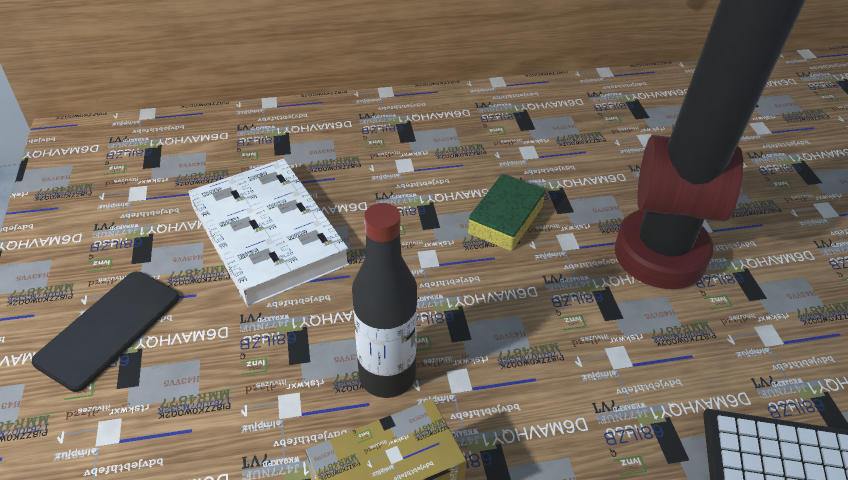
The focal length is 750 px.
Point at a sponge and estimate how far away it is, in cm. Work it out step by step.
Position in the image: (506, 211)
Opposite edges: (485, 196), (528, 226)
Size in pixels = sqrt((528 - 485)^2 + (226 - 196)^2) = 52 px
True size: about 6.7 cm
Depth = focal length * true size / size in pixels = 750 * 6.7 / 52 = 96.6 cm
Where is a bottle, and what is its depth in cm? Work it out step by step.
Position in the image: (385, 308)
Opposite edges: (353, 300), (416, 300)
Size in pixels = 416 - 353 = 63 px
True size: about 5.7 cm
Depth = focal length * true size / size in pixels = 750 * 5.7 / 63 = 67.9 cm
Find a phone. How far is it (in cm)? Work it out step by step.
Position in the image: (105, 331)
Opposite edges: (52, 378), (157, 281)
Size in pixels = sqrt((157 - 52)^2 + (378 - 281)^2) = 143 px
True size: about 15.0 cm
Depth = focal length * true size / size in pixels = 750 * 15.0 / 143 = 78.7 cm
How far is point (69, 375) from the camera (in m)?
0.769
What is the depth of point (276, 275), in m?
0.842
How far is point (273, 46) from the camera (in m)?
1.069
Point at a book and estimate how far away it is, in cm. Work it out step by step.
Position in the image: (268, 231)
Opposite edges: (219, 255), (314, 202)
Size in pixels = sqrt((314 - 219)^2 + (255 - 202)^2) = 109 px
True size: about 13.3 cm
Depth = focal length * true size / size in pixels = 750 * 13.3 / 109 = 91.5 cm
